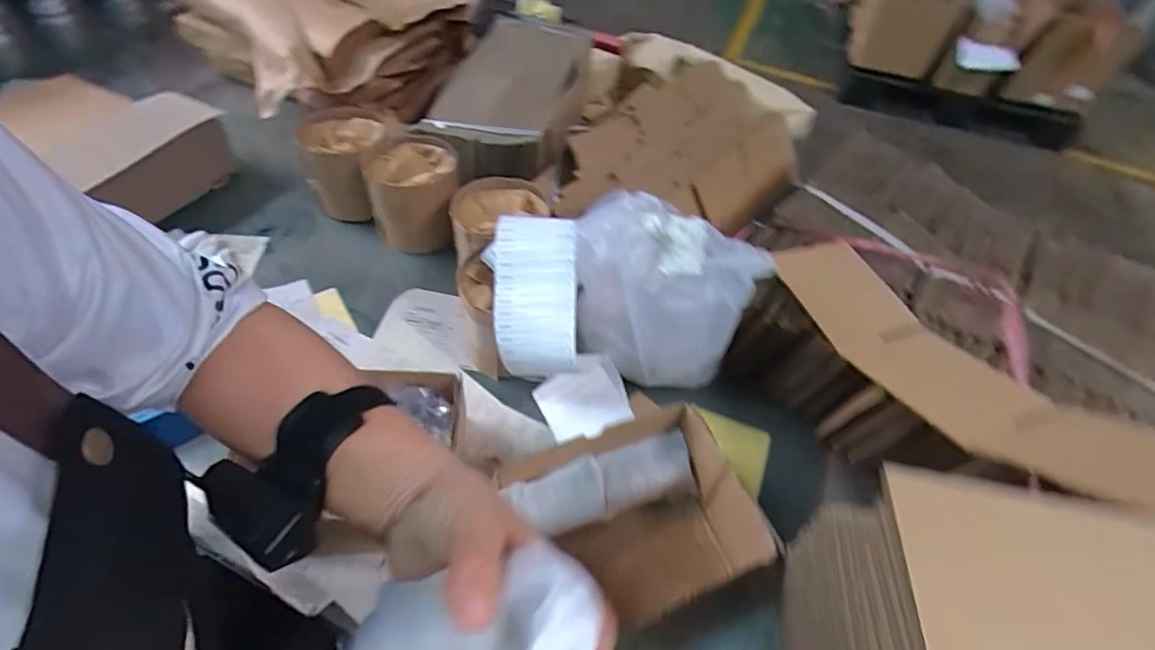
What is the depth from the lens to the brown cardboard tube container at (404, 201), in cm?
77.4
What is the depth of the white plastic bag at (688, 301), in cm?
56.8
